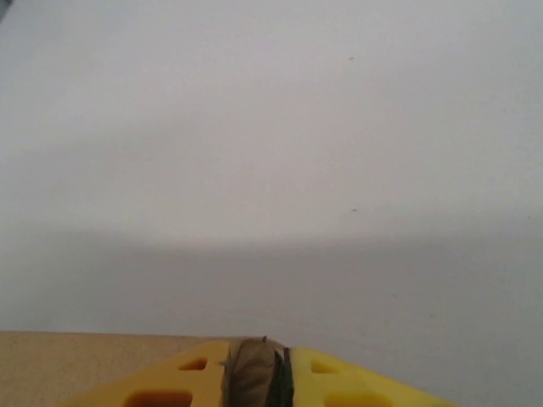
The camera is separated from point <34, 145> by 377 millimeters.
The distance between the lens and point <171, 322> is 222 millimeters.
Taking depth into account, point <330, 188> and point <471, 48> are 99 millimeters apart.
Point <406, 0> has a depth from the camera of 248 millimeters.
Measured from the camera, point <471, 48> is 214 millimeters away.
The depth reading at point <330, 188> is 215 millimeters.
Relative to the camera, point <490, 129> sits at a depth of 191 millimeters.
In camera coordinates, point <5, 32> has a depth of 550 millimeters.
